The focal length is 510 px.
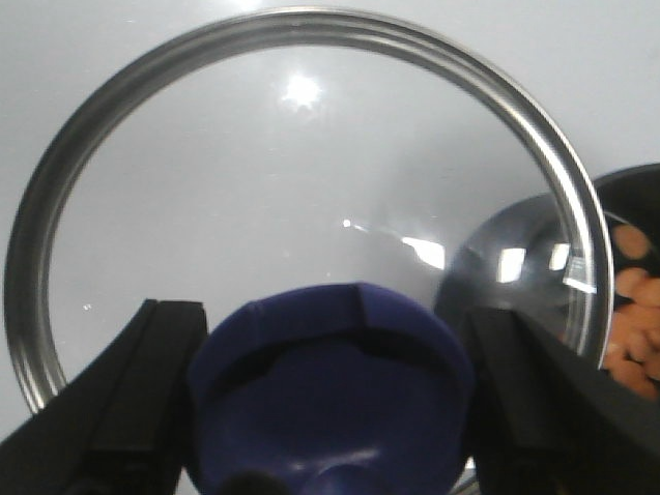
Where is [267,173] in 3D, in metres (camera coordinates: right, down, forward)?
(-0.035, -0.042, 0.285)

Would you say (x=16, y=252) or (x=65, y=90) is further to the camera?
(x=65, y=90)

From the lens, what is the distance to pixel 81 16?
0.274 meters

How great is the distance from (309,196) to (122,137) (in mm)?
107

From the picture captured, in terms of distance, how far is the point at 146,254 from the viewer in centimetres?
28.0

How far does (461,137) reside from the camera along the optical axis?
0.294 m

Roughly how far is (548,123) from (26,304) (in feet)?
0.559

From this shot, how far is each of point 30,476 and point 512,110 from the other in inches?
6.01

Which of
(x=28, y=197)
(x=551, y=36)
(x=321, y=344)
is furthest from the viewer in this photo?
(x=551, y=36)

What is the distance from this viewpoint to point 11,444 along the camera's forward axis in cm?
7.1

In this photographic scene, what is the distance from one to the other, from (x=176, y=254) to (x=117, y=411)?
0.210m

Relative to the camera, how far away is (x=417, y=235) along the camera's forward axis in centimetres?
29.3

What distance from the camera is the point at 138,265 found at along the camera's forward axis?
280mm

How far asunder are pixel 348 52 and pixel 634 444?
0.853 feet

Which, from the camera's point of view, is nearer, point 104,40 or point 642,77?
point 104,40

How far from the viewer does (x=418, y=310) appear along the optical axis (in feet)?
0.289

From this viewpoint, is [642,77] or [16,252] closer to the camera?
[16,252]

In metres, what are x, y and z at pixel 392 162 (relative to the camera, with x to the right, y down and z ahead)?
(0.036, -0.049, 0.291)

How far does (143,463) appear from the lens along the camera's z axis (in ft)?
0.244

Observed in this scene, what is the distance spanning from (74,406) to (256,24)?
0.118 metres

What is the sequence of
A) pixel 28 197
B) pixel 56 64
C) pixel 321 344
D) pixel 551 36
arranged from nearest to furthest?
1. pixel 321 344
2. pixel 28 197
3. pixel 56 64
4. pixel 551 36

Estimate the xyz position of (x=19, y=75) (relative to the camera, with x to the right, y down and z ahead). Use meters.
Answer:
(-0.167, -0.093, 0.271)

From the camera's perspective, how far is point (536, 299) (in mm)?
217
